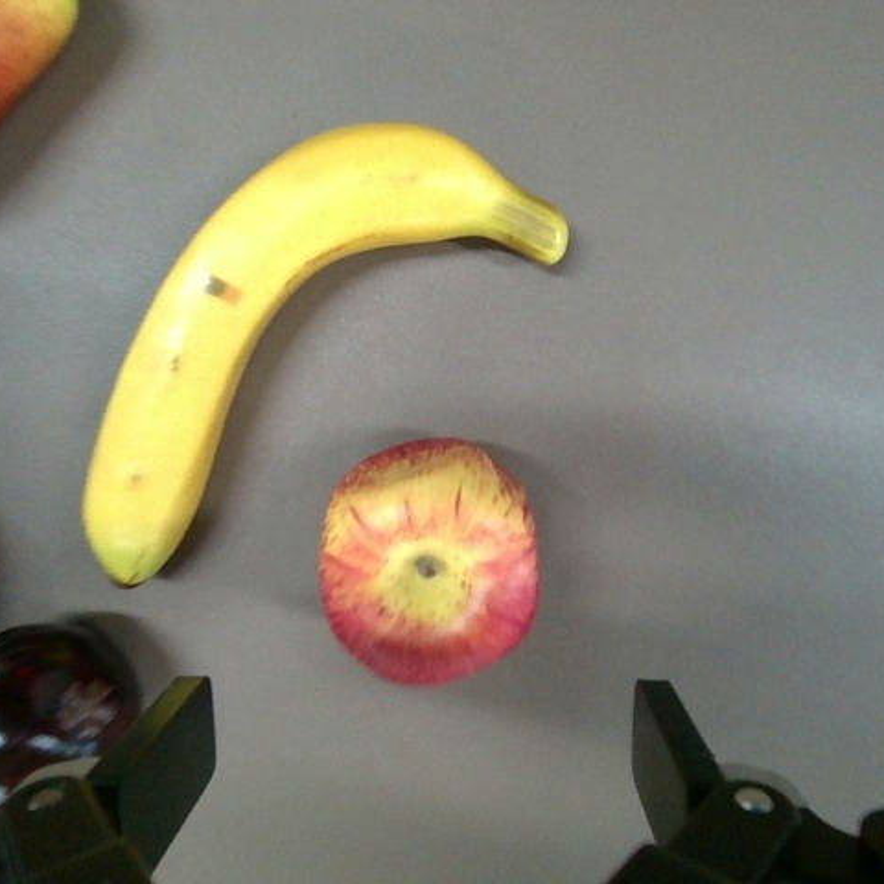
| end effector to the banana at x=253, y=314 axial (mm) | 65 |
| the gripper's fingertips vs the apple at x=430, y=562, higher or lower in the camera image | lower |
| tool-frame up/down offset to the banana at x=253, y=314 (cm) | 9.9 up |
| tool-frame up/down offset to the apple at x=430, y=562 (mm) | 27 up |
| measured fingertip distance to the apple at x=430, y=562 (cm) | 4.7 |
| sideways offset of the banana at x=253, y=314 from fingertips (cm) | 5.6 to the left |
